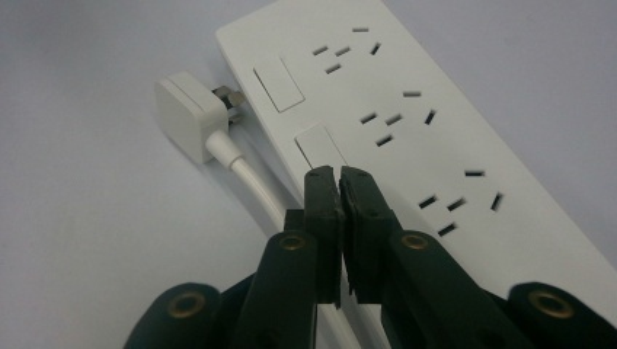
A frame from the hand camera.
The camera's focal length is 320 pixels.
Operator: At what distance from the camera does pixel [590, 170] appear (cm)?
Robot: Depth: 14.6cm.
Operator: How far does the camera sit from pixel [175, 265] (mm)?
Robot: Depth: 150mm.
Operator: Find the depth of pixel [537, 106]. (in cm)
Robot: Its depth is about 15.9cm.
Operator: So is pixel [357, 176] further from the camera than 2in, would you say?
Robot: yes
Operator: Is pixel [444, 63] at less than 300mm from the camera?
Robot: yes
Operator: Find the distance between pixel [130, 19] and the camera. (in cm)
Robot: Pixel [130, 19] sits about 20.2cm away.
